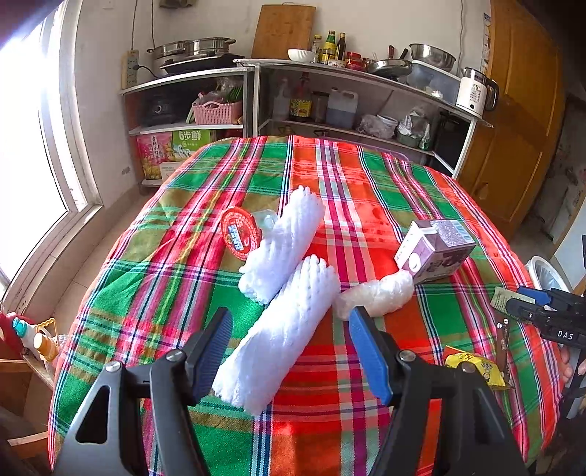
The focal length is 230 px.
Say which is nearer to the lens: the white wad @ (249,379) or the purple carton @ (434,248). white wad
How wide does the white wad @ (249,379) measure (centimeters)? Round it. 3
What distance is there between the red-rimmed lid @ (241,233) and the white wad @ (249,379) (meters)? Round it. 0.11
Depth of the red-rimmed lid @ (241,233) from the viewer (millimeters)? 179
